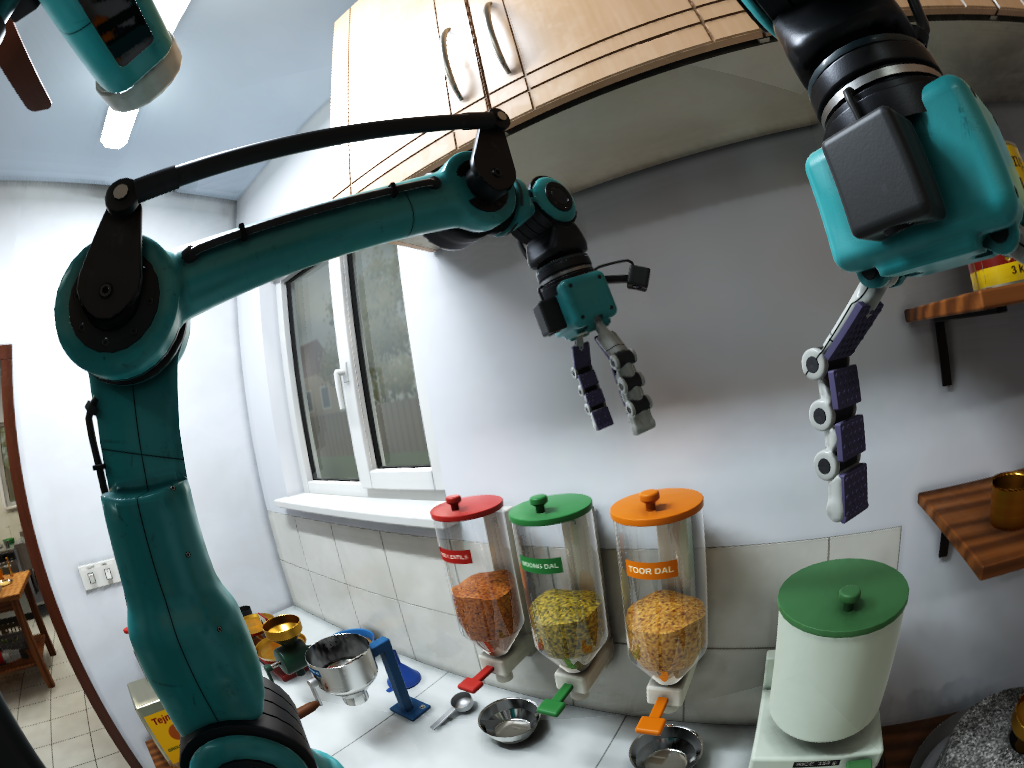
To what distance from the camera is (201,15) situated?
2.173 ft

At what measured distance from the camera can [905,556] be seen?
0.50 m

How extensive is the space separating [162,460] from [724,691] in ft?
3.50

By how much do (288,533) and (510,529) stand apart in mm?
1245

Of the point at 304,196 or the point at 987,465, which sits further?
the point at 304,196

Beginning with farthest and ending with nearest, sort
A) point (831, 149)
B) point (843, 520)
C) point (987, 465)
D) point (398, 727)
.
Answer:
point (398, 727), point (987, 465), point (843, 520), point (831, 149)

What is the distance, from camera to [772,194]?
2.001 feet

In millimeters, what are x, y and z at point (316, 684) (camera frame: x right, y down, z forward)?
(-458, 705, 758)

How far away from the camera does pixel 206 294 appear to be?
238mm

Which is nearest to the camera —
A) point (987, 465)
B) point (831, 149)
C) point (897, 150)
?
point (897, 150)

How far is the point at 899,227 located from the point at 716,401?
67.5 cm

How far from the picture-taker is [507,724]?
0.87 metres

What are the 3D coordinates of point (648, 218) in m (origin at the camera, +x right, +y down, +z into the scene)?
(0.258, -0.313, 0.742)

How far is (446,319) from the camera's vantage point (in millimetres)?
1025

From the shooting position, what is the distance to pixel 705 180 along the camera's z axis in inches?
26.50

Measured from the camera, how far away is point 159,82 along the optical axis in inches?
8.40

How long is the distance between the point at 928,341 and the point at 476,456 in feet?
3.22

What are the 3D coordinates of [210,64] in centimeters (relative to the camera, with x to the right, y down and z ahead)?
(-98.3, -104.1, 86.8)

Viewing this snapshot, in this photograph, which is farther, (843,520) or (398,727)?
(398,727)

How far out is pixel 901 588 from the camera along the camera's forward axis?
1.191 ft

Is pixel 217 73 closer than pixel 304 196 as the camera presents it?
Yes

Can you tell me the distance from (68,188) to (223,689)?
7.109 ft

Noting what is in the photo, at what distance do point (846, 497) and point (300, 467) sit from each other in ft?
6.10
